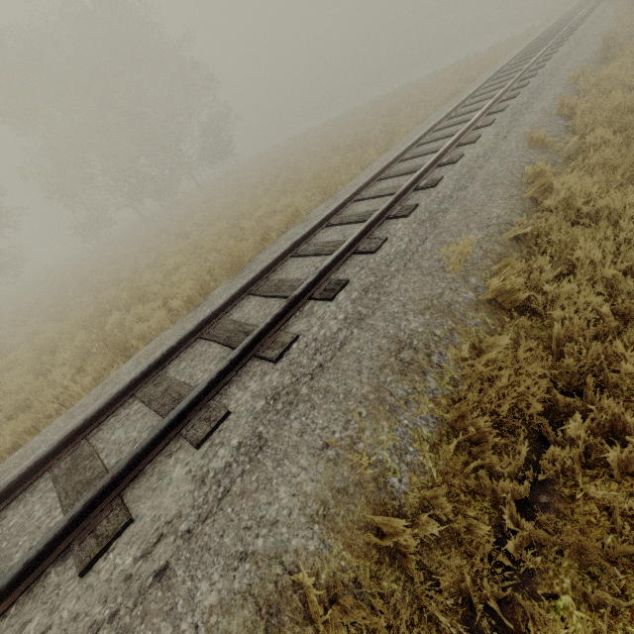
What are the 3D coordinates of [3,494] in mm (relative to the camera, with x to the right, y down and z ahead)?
(-3655, 2073, 3695)

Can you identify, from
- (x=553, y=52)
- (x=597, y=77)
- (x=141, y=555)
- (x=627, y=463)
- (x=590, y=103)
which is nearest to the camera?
(x=627, y=463)

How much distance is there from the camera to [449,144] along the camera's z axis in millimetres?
7523

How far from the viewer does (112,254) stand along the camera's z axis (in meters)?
21.4

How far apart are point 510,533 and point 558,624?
18.2 inches

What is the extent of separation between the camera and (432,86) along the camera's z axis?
23469mm

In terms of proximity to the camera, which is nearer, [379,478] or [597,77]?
[379,478]

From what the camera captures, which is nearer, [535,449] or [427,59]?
[535,449]

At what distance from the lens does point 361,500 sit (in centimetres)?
249

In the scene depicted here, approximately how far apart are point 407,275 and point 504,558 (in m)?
3.21

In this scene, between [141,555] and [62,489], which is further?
[62,489]

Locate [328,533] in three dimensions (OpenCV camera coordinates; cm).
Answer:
(8, 161, 236)

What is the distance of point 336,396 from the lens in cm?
324

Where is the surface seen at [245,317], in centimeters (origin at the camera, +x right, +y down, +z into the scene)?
(-117, 1, 516)

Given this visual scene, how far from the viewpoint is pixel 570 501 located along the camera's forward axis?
228 cm

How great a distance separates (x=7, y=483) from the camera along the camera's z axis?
3.70 meters

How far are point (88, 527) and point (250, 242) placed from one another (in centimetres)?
716

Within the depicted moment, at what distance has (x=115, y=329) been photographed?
323 inches

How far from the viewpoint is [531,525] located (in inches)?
83.2

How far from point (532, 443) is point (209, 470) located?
288 cm

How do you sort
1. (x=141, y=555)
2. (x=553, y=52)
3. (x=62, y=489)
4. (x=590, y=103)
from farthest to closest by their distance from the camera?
1. (x=553, y=52)
2. (x=590, y=103)
3. (x=62, y=489)
4. (x=141, y=555)
